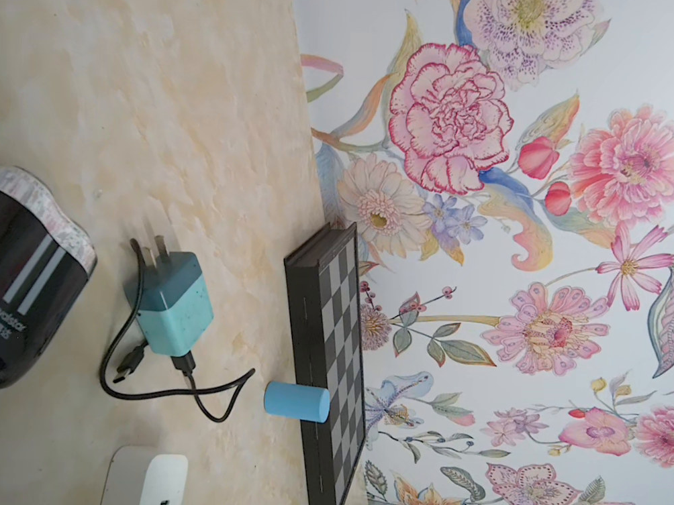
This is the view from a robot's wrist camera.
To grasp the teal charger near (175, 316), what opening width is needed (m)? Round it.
0.04 m

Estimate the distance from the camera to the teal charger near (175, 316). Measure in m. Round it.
0.25 m

